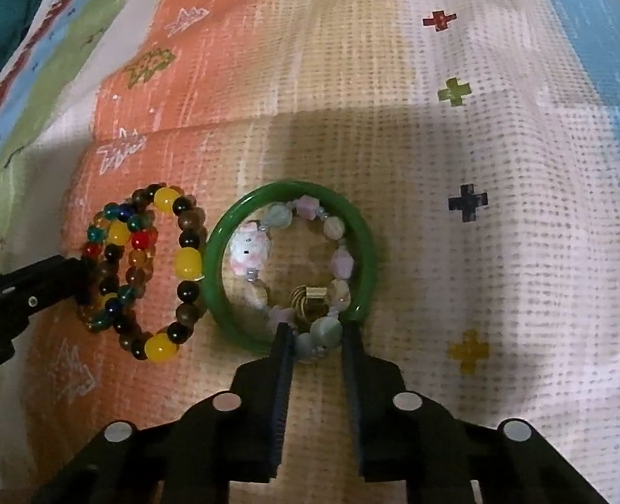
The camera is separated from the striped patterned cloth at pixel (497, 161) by 13.0cm.
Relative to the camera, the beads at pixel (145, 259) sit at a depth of 15.9cm.
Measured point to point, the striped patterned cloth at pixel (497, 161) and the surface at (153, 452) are 15.4cm apart.
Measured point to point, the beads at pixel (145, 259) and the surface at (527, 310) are 16.7cm apart.
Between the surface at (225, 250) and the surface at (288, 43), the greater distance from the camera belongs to the surface at (288, 43).
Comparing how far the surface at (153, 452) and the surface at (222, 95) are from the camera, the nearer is the surface at (153, 452).
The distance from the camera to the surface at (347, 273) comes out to 13.5cm.
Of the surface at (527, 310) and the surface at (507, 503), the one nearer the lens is the surface at (507, 503).
